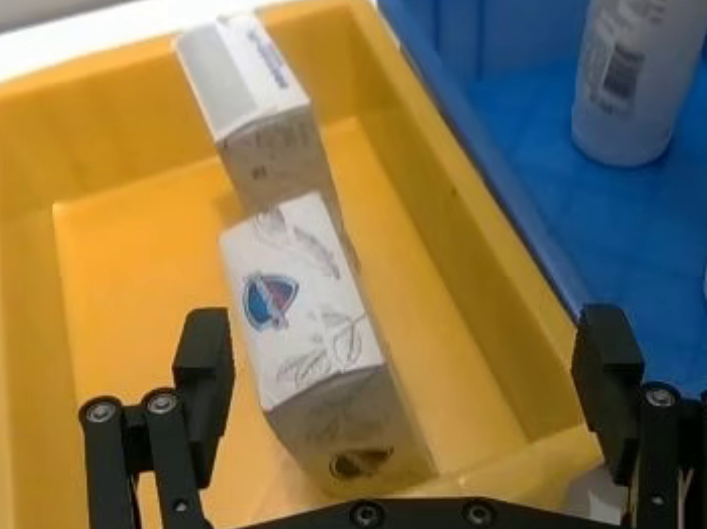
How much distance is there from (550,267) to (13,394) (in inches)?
7.05

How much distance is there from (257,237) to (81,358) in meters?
0.149

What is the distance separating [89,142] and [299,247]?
190 mm

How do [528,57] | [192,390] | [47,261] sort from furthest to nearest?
[528,57], [47,261], [192,390]

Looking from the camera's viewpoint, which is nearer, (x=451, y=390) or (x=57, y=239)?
(x=451, y=390)

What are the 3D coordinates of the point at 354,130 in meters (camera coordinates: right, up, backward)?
(0.001, 0.069, -0.408)

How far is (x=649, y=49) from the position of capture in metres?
0.315

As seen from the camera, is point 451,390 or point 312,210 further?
point 451,390

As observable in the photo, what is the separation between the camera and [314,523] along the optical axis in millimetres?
121

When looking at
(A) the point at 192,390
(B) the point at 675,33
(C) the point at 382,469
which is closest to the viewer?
(A) the point at 192,390

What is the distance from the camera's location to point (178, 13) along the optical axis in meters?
0.485

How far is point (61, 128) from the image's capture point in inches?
14.24

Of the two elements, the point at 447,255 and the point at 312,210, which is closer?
the point at 312,210

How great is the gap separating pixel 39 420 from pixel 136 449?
13.8cm

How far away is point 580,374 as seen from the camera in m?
0.178

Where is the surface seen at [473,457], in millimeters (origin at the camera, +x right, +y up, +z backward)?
(45, -71, -295)

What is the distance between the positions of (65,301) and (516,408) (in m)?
0.202

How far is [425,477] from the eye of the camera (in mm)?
266

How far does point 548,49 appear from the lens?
419mm

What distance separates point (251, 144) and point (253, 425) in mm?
112

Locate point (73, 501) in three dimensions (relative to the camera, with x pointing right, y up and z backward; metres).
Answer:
(-0.097, -0.083, -0.281)

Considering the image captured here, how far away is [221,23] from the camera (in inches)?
11.72

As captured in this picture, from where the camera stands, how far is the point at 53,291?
34.7 centimetres
